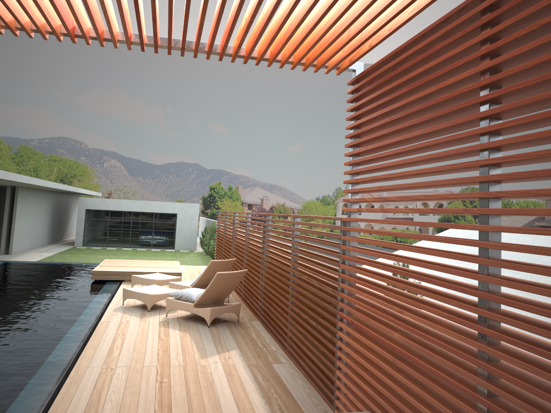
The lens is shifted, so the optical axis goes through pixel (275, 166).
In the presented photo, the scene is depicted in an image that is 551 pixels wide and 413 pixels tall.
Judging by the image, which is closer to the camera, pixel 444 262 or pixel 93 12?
pixel 93 12

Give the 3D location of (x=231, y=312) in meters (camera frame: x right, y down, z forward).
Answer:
(-0.70, 2.28, 7.46)

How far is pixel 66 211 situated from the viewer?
103 ft

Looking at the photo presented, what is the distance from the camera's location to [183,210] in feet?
92.7

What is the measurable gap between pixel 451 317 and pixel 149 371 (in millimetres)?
3595

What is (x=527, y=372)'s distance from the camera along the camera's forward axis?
225 cm

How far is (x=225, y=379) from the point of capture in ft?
16.2

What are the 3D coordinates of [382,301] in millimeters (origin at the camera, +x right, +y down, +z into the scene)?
(787, 992, 3484)

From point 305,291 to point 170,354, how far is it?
1.82m

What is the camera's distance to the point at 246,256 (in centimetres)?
926

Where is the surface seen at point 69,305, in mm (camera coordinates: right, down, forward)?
(-3545, 2382, 8170)

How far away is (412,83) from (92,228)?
26629mm

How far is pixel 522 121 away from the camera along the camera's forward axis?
2228 mm

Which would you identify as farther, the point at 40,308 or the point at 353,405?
the point at 40,308

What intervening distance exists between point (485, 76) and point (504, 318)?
4.11 ft

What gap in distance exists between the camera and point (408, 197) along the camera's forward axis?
3.23m

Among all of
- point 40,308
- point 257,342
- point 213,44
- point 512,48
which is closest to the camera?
point 512,48

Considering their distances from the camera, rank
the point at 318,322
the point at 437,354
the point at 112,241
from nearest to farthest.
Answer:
the point at 437,354 < the point at 318,322 < the point at 112,241

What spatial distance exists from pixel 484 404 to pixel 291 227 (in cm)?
399

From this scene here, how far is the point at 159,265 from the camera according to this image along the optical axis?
1227 centimetres

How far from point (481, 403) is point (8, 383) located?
429 centimetres

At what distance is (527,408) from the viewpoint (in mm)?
2076

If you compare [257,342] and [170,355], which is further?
[257,342]
